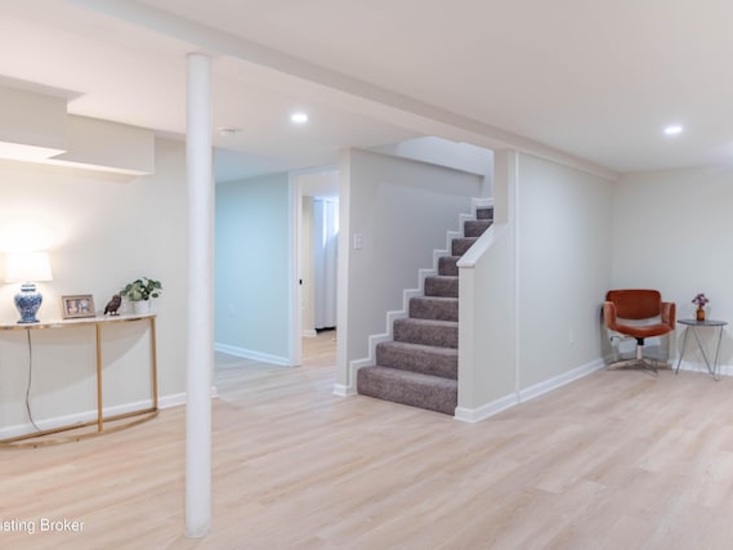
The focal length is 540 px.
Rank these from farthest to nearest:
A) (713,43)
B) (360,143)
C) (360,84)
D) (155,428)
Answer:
1. (360,143)
2. (155,428)
3. (360,84)
4. (713,43)

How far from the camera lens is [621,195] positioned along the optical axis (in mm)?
6436

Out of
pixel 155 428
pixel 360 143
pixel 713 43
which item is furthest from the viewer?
pixel 360 143

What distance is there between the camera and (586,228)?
228 inches

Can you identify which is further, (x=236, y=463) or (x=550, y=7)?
(x=236, y=463)

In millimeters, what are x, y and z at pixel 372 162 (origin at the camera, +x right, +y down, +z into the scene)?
(58, -1037, 5035)

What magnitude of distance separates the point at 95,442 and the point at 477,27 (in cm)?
337

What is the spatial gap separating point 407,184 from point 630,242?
2.87 metres

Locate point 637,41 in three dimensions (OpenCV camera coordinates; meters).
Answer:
(1.21, -1.04, 2.47)

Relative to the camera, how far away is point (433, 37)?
2.41 meters

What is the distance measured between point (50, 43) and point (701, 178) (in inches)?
240

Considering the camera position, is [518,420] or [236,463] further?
[518,420]

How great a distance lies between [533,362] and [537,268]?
0.83 metres

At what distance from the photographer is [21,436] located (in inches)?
141

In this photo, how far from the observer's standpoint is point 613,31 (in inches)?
92.3

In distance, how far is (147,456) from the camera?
3320 mm

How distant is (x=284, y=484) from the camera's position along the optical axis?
2932 mm

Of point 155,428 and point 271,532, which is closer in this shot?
point 271,532

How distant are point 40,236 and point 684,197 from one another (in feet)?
20.4

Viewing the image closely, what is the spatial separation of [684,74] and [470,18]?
1452mm

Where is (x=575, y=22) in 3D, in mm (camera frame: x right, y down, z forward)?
(853, -1033, 2249)

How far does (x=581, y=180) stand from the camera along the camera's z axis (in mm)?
5633

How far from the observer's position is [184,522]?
8.18 ft
